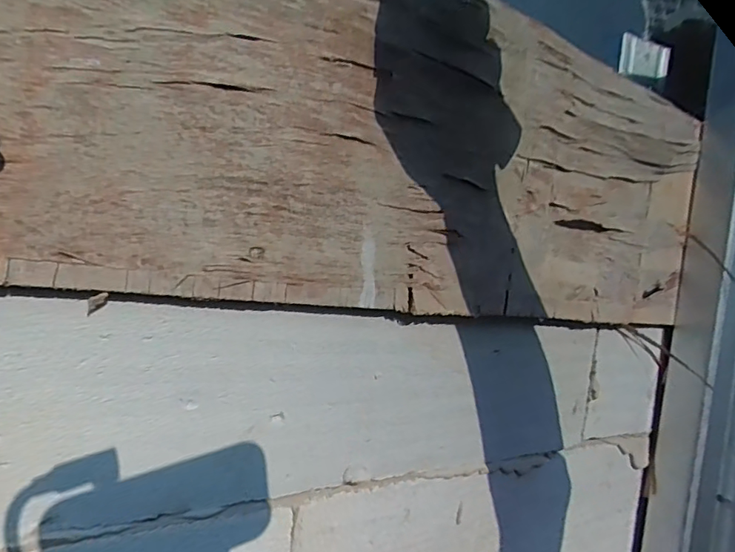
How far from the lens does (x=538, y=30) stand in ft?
1.124

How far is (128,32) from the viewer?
208 mm

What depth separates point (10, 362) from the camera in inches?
8.26

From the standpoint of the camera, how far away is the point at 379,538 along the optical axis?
1.082 ft

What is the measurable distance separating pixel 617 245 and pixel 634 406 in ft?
0.595

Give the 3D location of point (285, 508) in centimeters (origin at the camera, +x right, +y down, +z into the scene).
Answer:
(-4.7, 13.2, 28.9)

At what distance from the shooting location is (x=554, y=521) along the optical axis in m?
0.438

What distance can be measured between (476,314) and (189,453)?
0.193 meters

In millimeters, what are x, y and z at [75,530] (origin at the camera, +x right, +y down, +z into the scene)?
(-132, 115, 228)

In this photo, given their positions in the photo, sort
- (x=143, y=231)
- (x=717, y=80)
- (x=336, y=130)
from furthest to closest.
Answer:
(x=717, y=80) > (x=336, y=130) > (x=143, y=231)

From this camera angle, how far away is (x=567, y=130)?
0.373 metres

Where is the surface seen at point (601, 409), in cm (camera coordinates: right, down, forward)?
(21.2, 12.0, 45.8)

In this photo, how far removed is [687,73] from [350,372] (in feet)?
1.709

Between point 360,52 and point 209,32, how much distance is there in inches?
3.15

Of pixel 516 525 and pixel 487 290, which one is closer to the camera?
pixel 487 290

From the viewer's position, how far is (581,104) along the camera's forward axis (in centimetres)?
37.4

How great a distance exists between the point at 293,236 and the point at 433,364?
5.51 inches

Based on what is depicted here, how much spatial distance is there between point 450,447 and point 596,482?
0.207 metres

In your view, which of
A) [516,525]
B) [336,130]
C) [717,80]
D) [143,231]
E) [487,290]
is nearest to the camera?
[143,231]

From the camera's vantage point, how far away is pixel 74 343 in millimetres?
222

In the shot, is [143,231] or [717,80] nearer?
[143,231]

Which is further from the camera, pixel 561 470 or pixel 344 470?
pixel 561 470

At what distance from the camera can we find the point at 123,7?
0.206m
